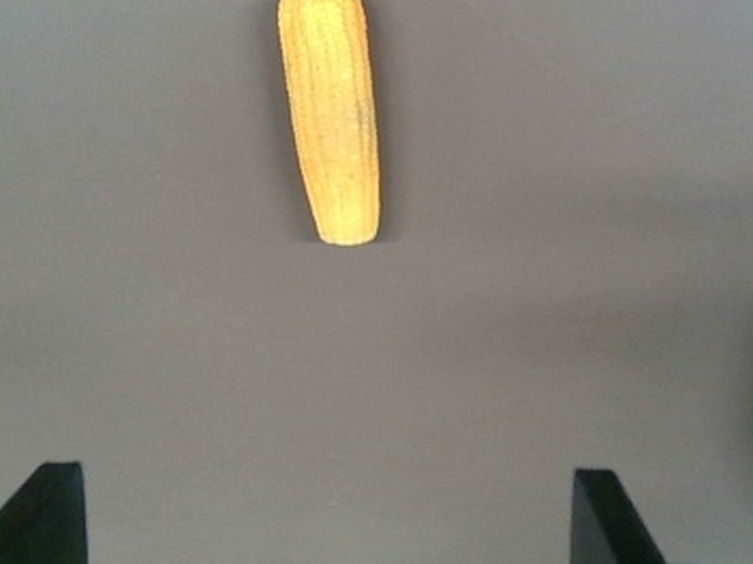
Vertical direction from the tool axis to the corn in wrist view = up
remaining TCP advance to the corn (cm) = 31
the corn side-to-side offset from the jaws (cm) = left: 2
